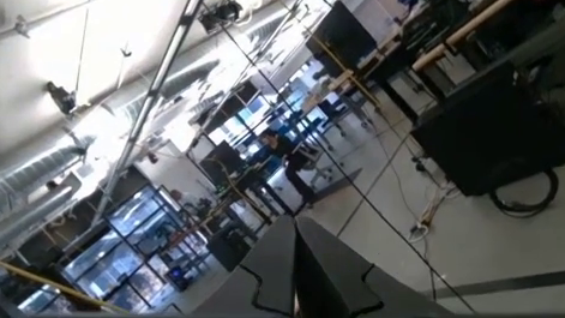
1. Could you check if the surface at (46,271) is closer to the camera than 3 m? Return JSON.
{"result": false}
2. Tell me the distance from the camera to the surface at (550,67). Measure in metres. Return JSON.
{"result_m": 2.59}
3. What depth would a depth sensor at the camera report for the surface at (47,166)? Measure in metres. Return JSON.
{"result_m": 4.52}
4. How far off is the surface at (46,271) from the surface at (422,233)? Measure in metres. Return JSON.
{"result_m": 4.30}
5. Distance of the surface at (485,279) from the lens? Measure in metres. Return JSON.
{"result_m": 1.88}
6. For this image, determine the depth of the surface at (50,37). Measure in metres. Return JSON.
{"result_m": 3.51}
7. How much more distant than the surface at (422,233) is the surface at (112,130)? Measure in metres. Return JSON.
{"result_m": 2.40}
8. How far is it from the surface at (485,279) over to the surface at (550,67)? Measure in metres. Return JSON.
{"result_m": 1.56}
